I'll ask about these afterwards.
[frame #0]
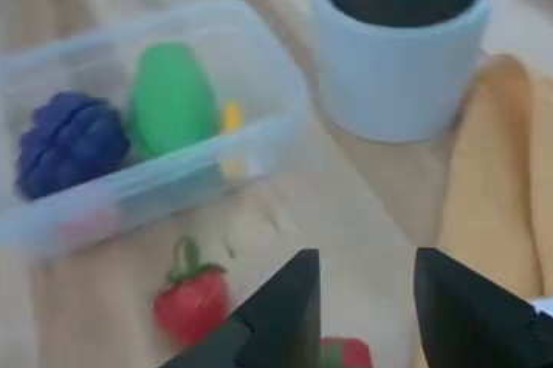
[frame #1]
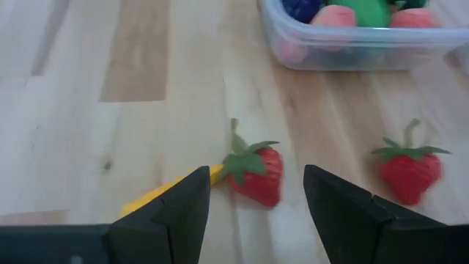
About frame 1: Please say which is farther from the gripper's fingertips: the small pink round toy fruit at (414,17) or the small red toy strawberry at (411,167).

the small pink round toy fruit

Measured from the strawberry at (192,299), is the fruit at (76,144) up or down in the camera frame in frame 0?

up

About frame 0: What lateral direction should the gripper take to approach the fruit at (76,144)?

left

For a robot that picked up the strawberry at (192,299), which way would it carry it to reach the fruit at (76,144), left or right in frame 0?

left

